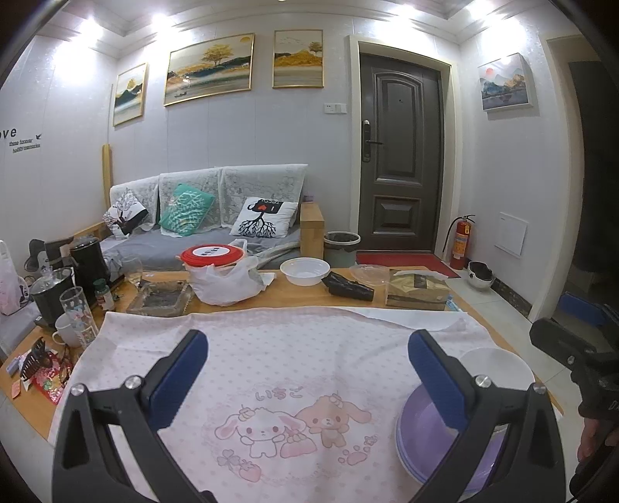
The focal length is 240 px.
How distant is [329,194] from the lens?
1825mm

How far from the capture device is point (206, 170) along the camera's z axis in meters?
1.63

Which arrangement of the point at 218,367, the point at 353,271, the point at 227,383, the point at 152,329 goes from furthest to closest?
1. the point at 353,271
2. the point at 152,329
3. the point at 218,367
4. the point at 227,383

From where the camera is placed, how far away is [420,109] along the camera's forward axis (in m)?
1.73

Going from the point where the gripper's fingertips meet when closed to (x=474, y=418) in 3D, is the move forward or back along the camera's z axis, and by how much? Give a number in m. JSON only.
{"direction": "back", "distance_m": 0.082}

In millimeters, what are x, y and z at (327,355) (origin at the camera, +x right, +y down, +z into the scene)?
(34, 165, 392)

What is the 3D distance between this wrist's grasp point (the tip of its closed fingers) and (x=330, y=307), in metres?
0.41

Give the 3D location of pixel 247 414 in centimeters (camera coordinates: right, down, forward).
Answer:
(-8.8, 21.9, 28.1)

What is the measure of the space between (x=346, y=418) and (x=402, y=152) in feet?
7.19

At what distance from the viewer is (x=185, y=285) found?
55.7cm

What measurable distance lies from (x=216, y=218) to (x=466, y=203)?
218.4 cm

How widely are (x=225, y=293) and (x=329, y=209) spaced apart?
4.865 feet

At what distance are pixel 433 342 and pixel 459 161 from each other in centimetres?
231.1

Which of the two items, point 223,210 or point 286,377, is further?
point 223,210

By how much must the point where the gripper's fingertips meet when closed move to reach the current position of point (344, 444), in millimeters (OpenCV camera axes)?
(47, 203, 108)

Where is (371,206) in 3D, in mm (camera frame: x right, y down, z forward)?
(584, -509, 2088)

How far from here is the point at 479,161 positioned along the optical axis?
5.012 ft

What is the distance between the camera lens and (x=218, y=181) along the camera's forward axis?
5.328 ft

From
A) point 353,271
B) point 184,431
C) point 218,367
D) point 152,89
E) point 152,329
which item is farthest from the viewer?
point 152,89

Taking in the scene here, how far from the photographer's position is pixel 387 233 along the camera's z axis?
218.7 centimetres

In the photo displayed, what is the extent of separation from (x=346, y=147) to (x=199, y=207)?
3.982 ft

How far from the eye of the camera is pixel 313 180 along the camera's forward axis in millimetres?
1778

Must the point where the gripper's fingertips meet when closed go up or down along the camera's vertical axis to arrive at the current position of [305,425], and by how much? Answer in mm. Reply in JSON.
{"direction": "down", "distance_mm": 186}

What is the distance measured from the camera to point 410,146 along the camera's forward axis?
6.157 ft

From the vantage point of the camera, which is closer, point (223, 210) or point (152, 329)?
point (152, 329)

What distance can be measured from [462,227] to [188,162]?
2.40 meters

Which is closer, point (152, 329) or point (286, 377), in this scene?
point (286, 377)
